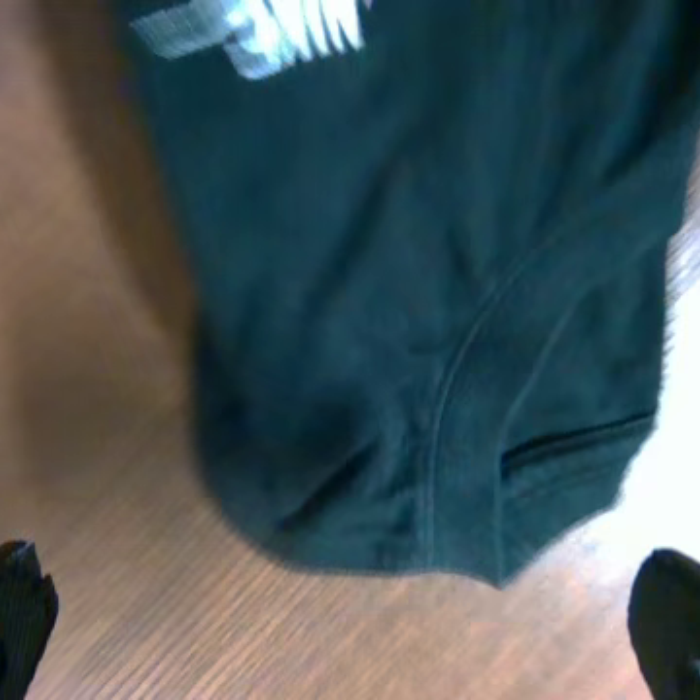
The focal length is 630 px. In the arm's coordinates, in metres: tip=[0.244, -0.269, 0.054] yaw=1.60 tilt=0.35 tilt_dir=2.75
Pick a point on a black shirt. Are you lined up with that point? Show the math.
Black shirt: pixel (426, 292)
Spot straight below the gripper: (304, 462)
Offset right in the image: about 0.030 m
Offset up in the image: about 0.041 m
Image right, in the arm's axes = (cos(yaw), sin(yaw)) = (cos(1.60), sin(1.60)) = (-0.029, 1.000)
Image up, in the arm's axes = (-sin(yaw), cos(yaw)) = (-1.000, -0.029)
Move = offset right * image right + offset up * image up = 0.030 * (-0.029, 1.000) + 0.041 * (-1.000, -0.029) = (-0.042, 0.029) m
Goal = tip + move = (0.244, -0.269) + (-0.042, 0.029) = (0.202, -0.240) m
Distance to move = sqrt((-0.042)^2 + 0.029^2) = 0.051 m
Lined up (within 0.02 m)? 0.051 >= 0.02, so no
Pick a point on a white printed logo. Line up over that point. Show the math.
White printed logo: pixel (249, 30)
Spot straight below the gripper: (304, 462)
Offset right in the image: about -0.012 m
Offset up in the image: about 0.099 m
Image right, in the arm's axes = (cos(yaw), sin(yaw)) = (cos(1.60), sin(1.60)) = (-0.029, 1.000)
Image up, in the arm's axes = (-sin(yaw), cos(yaw)) = (-1.000, -0.029)
Move = offset right * image right + offset up * image up = -0.012 * (-0.029, 1.000) + 0.099 * (-1.000, -0.029) = (-0.099, -0.015) m
Goal = tip + move = (0.244, -0.269) + (-0.099, -0.015) = (0.145, -0.284) m
Distance to move = sqrt((-0.099)^2 + (-0.015)^2) = 0.100 m
Already lined up (within 0.02 m)? 0.100 >= 0.02, so no
